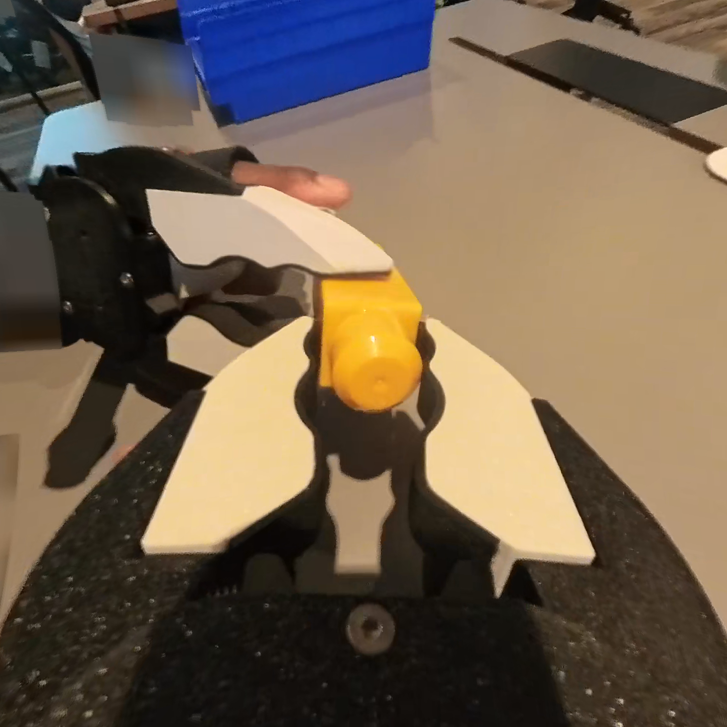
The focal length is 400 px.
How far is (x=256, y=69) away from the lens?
441mm

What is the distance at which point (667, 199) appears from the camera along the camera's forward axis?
300 millimetres

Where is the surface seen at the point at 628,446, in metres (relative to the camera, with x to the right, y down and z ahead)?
(0.129, 0.040, 0.195)

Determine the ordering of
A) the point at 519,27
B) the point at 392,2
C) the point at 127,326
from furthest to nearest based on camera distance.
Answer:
1. the point at 519,27
2. the point at 392,2
3. the point at 127,326

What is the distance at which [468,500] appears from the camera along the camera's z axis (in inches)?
2.70

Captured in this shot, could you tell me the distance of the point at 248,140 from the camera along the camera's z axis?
45.2cm

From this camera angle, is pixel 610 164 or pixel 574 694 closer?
pixel 574 694

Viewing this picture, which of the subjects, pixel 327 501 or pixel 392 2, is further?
pixel 392 2

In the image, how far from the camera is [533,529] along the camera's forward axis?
64 millimetres

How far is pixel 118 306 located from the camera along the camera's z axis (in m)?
0.171

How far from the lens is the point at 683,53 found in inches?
17.80

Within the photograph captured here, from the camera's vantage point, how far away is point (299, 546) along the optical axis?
0.077 m

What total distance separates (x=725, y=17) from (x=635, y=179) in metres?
3.804

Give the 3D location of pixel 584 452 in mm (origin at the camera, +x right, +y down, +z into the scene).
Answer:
(43, 17, 78)

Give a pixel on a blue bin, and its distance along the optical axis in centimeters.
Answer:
(304, 26), 42.4 centimeters

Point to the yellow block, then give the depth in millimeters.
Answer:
(377, 366), 110 millimeters

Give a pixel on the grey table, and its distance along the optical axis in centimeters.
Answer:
(563, 284), 26.2 centimeters

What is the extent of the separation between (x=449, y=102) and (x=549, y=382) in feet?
1.260

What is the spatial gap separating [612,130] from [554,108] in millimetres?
71

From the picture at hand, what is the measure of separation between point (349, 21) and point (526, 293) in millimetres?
401
